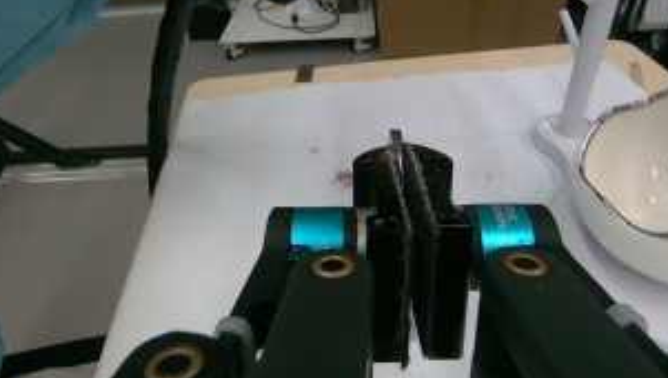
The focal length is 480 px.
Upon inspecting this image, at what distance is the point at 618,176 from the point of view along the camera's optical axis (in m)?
0.34

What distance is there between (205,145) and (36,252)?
1275 millimetres

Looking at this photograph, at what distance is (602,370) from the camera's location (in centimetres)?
5.0

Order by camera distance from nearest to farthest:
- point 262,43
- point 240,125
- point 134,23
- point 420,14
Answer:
point 240,125 < point 420,14 < point 262,43 < point 134,23

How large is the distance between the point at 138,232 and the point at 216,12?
1.38m

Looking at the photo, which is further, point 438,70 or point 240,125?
point 438,70

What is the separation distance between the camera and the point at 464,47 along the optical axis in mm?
1975

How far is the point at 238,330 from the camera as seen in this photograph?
0.07m

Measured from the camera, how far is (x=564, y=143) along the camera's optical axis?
42.2cm

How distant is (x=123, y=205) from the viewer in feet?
5.28

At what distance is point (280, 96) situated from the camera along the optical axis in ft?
1.82

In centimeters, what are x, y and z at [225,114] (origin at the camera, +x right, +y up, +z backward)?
(-12.0, 8.3, -53.7)

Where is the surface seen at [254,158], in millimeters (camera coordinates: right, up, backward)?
(-76, 29, -467)

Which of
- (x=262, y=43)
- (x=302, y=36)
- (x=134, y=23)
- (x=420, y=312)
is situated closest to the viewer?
(x=420, y=312)

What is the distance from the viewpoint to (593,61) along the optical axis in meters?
0.38

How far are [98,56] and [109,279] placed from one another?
1.52 meters

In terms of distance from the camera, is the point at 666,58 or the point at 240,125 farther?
the point at 666,58

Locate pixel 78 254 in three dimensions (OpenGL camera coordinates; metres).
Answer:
(-0.756, -0.193, -1.457)

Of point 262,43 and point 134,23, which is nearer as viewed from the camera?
point 262,43

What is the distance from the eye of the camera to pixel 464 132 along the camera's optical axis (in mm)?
471

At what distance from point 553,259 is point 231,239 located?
0.34 m

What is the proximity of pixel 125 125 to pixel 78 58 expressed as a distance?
0.82 meters

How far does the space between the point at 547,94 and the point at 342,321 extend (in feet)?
1.71
